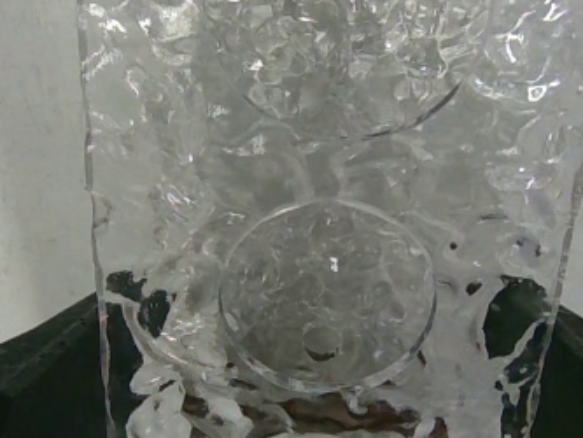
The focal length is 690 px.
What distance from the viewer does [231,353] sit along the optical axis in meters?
0.103

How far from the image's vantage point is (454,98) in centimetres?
9.0

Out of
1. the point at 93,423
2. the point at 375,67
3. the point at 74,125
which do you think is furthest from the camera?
the point at 74,125

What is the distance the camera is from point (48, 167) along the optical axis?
183 millimetres

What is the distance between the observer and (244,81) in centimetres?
9.1

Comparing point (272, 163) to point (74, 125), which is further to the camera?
point (74, 125)

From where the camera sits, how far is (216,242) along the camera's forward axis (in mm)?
99

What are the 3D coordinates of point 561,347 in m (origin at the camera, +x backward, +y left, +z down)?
(-0.106, -0.042, 0.020)

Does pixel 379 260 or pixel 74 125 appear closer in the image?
pixel 379 260

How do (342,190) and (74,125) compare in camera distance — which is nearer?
(342,190)

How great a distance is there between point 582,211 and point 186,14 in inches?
5.08

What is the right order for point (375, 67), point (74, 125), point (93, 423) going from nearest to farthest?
1. point (375, 67)
2. point (93, 423)
3. point (74, 125)

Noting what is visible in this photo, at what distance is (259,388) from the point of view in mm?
104

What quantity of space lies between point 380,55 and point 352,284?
32mm

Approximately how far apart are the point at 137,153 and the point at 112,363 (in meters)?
0.034

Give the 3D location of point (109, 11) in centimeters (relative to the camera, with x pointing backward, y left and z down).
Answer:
(-9.1, 2.4, -2.7)

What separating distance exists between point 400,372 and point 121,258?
1.75 inches

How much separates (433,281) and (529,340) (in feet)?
0.066

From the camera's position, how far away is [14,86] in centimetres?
17.5

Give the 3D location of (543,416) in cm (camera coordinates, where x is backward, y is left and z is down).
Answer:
(-11.3, -4.2, 3.3)

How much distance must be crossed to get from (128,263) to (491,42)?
5.9cm

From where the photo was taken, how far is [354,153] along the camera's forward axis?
0.305 ft

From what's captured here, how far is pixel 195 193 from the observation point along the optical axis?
97 millimetres
